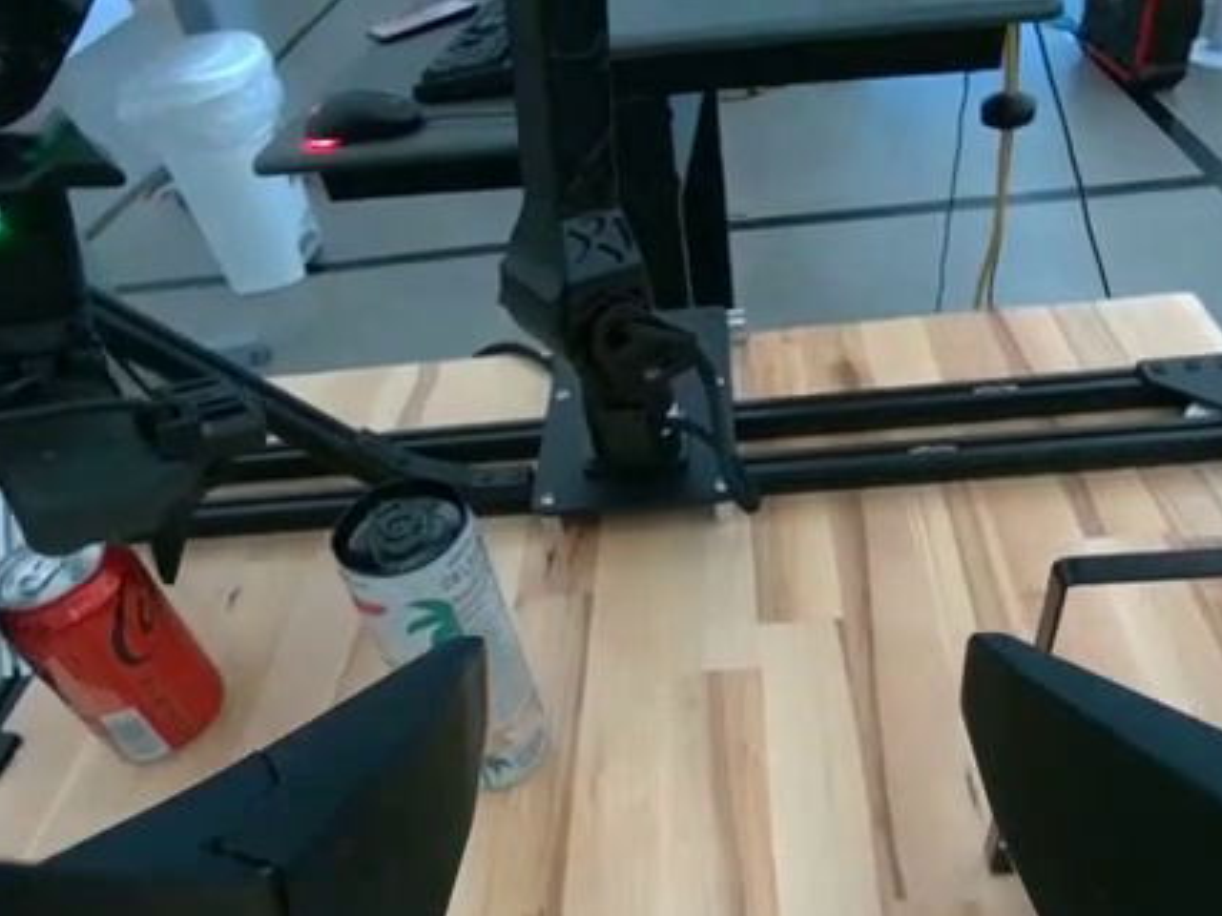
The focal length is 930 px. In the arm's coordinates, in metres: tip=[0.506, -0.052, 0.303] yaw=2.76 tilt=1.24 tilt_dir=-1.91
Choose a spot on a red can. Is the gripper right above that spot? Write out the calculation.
Red can: pixel (87, 616)
Going straight down, the gripper lands: below the picture
Gap right in the picture ≈ -0.297 m
Gap up in the picture ≈ 0.224 m
Picture right, in the arm's axes = (cos(yaw), sin(yaw)) = (cos(2.76), sin(2.76)) = (-0.928, 0.372)
Picture up, in the arm's axes = (-sin(yaw), cos(yaw)) = (-0.372, -0.928)
Move = gap right × picture right + gap up × picture up = -0.297 × (-0.928, 0.372) + 0.224 × (-0.372, -0.928) = (0.192, -0.318) m
New position = tip + move = (0.506, -0.052) + (0.192, -0.318) = (0.698, -0.370) m
Distance to move = √(0.192² + (-0.318)²) = 0.371 m
Lined up (within 0.02 m)? 0.371 ≥ 0.02, so no
